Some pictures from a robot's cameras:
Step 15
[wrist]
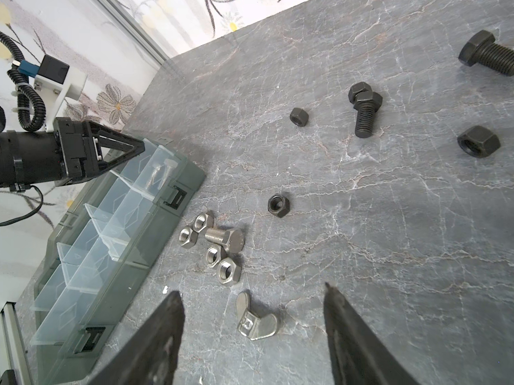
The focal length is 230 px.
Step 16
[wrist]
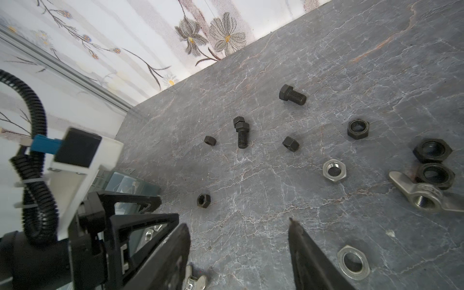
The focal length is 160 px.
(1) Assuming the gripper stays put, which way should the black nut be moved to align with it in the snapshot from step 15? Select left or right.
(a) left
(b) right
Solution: (a)
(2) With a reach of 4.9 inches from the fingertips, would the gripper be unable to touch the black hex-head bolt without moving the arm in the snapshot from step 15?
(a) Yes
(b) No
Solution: (a)
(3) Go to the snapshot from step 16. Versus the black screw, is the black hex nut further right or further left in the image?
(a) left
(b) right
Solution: (b)
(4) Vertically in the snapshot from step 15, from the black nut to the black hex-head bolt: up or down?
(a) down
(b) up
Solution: (b)
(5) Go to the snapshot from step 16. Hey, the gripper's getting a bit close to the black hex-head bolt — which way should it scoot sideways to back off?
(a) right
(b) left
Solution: (b)
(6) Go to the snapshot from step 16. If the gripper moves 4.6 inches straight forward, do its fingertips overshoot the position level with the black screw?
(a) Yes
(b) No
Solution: (b)
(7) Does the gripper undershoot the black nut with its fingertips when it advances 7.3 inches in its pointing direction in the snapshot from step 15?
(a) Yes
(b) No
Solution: (b)
